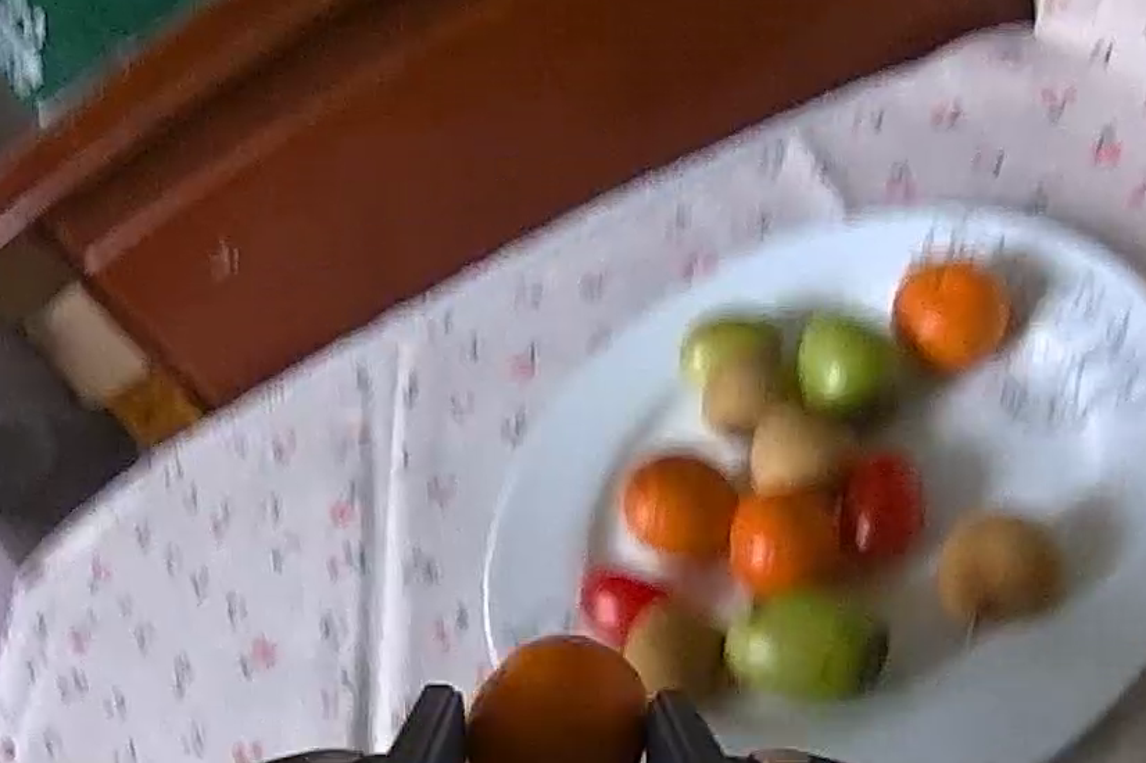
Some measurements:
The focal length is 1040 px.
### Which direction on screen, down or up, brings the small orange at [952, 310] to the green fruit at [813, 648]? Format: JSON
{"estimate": "down"}

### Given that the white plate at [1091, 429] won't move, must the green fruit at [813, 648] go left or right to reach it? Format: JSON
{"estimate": "right"}

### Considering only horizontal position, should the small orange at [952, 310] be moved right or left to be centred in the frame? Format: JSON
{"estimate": "left"}

